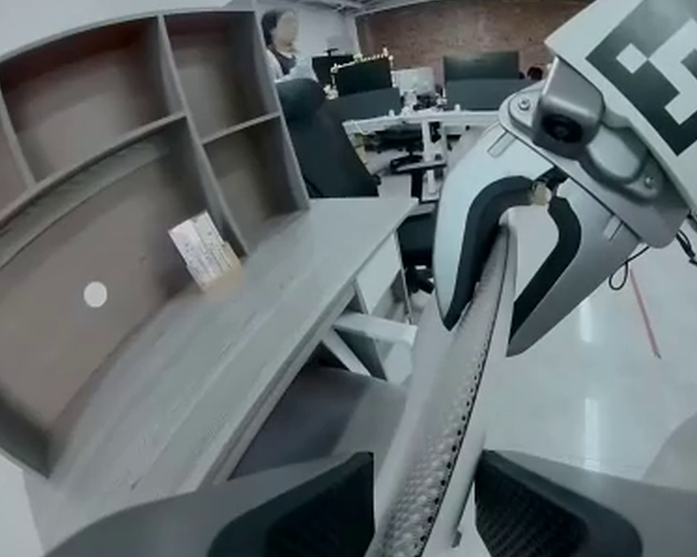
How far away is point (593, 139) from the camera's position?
8.1cm

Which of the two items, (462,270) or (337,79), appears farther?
(337,79)

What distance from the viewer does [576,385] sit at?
794 mm

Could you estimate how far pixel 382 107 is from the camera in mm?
2456

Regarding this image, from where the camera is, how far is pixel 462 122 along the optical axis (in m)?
2.107

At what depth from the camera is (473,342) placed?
10.8cm

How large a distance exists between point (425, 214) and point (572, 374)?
86.4 centimetres

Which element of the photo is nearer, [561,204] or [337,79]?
[561,204]

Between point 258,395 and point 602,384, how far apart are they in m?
1.183

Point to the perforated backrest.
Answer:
(456, 395)

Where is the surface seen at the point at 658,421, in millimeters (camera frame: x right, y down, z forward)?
(1087, 508, 533)

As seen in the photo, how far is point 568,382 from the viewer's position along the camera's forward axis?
0.819 meters

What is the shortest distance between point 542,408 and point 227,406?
1.007m

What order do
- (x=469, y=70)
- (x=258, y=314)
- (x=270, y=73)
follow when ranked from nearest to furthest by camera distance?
1. (x=258, y=314)
2. (x=270, y=73)
3. (x=469, y=70)

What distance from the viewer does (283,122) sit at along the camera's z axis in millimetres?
740

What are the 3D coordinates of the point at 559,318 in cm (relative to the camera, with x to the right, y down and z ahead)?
(10.1, 1.8, 11.0)

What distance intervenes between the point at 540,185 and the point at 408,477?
0.147 metres

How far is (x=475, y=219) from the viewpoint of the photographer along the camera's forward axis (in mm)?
129
